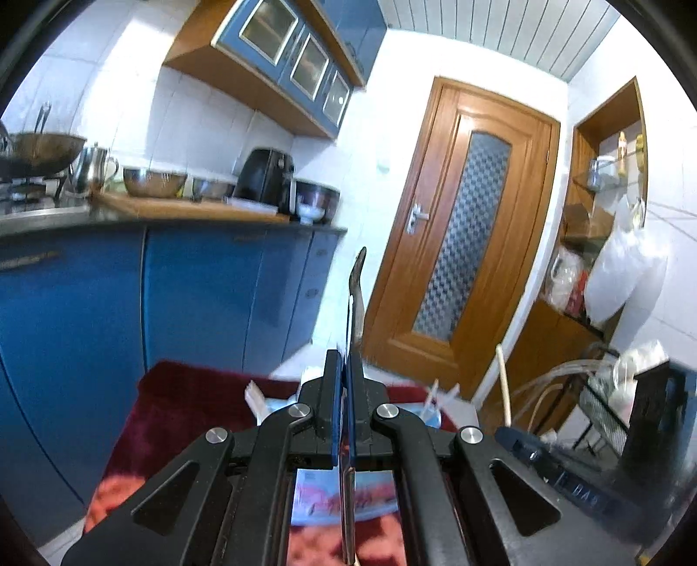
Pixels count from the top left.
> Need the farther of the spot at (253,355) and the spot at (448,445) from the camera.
spot at (253,355)
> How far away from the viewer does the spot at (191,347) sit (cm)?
67.5
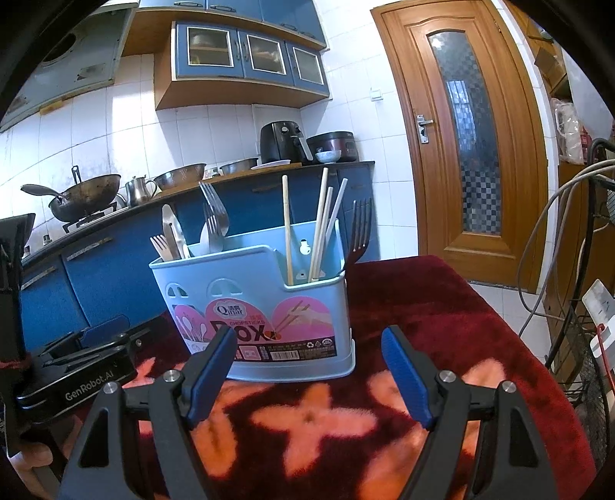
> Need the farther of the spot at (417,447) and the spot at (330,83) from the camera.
spot at (330,83)
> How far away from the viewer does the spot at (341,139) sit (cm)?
125.3
